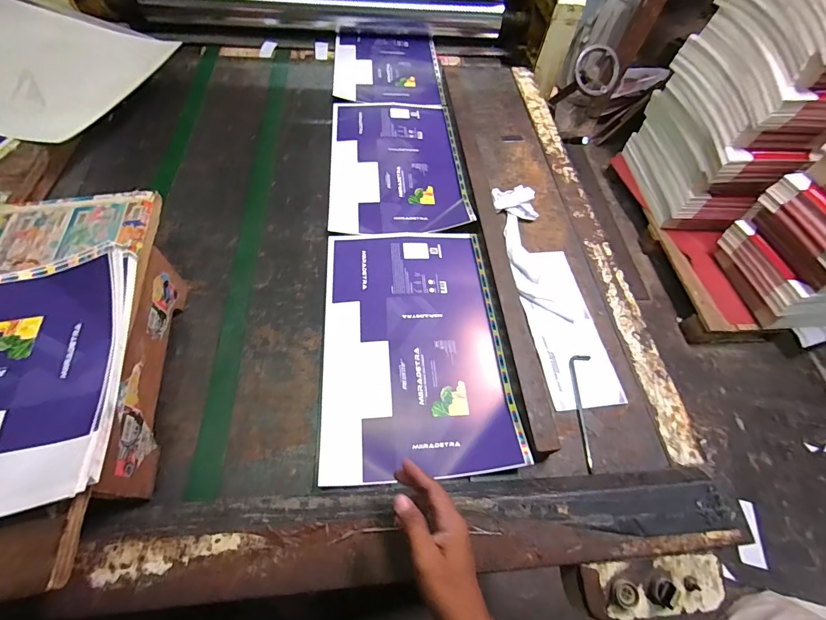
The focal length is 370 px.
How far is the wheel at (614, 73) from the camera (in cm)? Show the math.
Endpoints: (596, 43), (596, 97)
Actual span ≈ 14.3 cm
Apparent span = 97 - 43 = 54 px
Depth = focal length * actual span / apparent span = 370 * 14.3 / 54 = 98.0 cm
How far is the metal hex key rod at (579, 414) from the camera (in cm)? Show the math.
Endpoints: (585, 355), (588, 474)
Actual span ≈ 18.5 cm
Apparent span = sqrt((588 - 585)^2 + (474 - 355)^2) = 119 px
Depth = focal length * actual span / apparent span = 370 * 18.5 / 119 = 57.5 cm
